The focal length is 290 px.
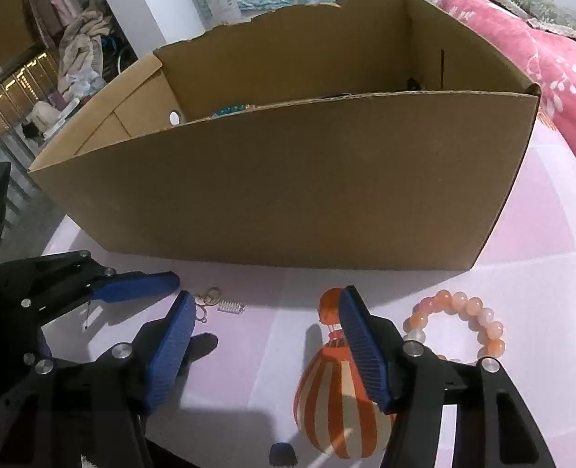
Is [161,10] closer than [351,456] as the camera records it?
No

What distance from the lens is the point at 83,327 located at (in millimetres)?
189

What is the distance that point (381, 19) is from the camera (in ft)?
0.670

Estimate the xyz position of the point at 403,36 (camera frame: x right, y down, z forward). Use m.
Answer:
(0.117, -0.189, 0.212)

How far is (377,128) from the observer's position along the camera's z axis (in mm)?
80

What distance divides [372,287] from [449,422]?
0.296 feet

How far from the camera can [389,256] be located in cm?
14.5

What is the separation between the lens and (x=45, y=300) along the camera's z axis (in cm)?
11.2

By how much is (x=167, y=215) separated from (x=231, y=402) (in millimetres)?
112

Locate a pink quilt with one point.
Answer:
[565, 71]

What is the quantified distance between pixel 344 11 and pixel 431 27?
0.104m

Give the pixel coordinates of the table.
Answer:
[546,297]

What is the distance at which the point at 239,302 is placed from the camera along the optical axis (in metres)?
0.173

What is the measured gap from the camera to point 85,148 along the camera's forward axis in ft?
0.658

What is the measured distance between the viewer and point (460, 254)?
0.431ft

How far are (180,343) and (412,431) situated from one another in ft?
0.266

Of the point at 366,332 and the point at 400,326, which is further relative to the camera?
the point at 400,326

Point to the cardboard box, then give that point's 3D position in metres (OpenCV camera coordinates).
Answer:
(291, 192), at (0.002, -0.017, 0.114)

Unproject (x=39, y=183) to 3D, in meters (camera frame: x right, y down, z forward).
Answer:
(-0.185, -0.036, 0.151)

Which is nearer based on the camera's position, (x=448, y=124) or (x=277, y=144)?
(x=448, y=124)
